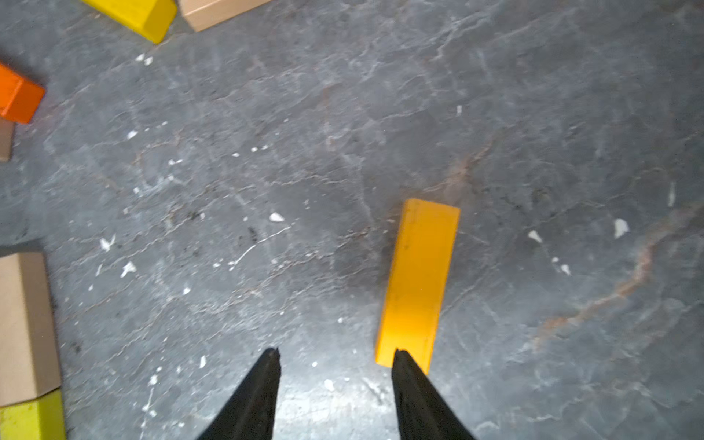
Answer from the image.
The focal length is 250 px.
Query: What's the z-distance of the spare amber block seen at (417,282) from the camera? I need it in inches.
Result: 5.5 in
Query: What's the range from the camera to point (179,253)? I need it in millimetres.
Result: 172 mm
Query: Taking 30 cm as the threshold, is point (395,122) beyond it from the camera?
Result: no
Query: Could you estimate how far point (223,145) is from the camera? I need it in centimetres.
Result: 17.4 cm
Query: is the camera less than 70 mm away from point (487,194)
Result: no
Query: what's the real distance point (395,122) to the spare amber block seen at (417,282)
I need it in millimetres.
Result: 97 mm
